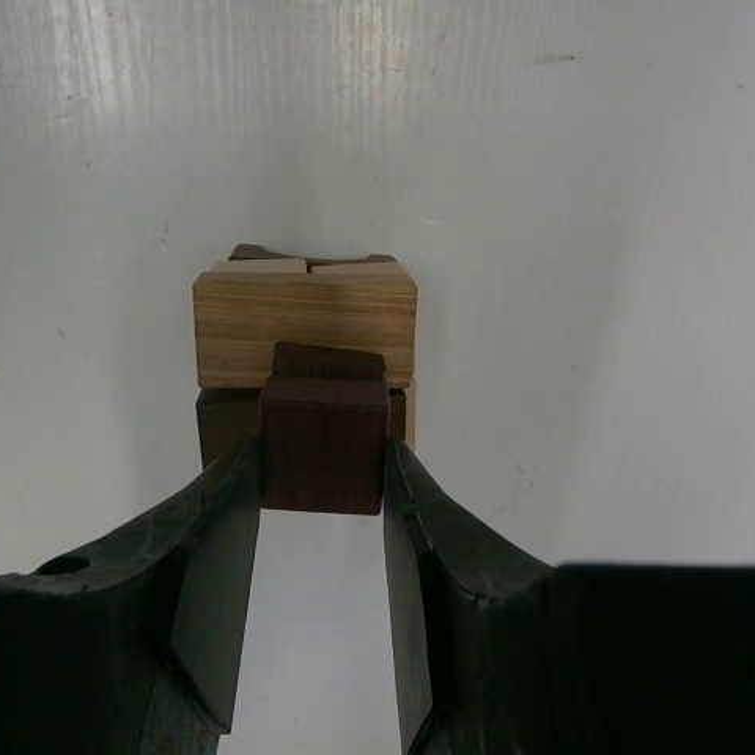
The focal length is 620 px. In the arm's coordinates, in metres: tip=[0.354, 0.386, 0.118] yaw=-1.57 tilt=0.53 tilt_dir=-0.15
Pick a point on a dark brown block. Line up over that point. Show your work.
Dark brown block: pixel (323, 428)
Where the gripper would land: (322, 448)
Error right in the image ≈ 0.000 m
Error up in the image ≈ 0.005 m
Image right, in the arm's axes = (cos(yaw), sin(yaw)) = (cos(-1.57), sin(-1.57)) = (0.001, -1.000)
Image up, in the arm's axes = (-sin(yaw), cos(yaw)) = (1.000, 0.001)
Move = error right * image right + error up * image up = 0.000 * (0.001, -1.000) + 0.005 * (1.000, 0.001) = (0.005, 0.000) m
New position = tip + move = (0.354, 0.386) + (0.005, 0.000) = (0.359, 0.386) m
Distance to move = sqrt(0.005^2 + 0.000^2) = 0.005 m
Lined up to begin with (within 0.02 m)? 0.005 < 0.02, so yes
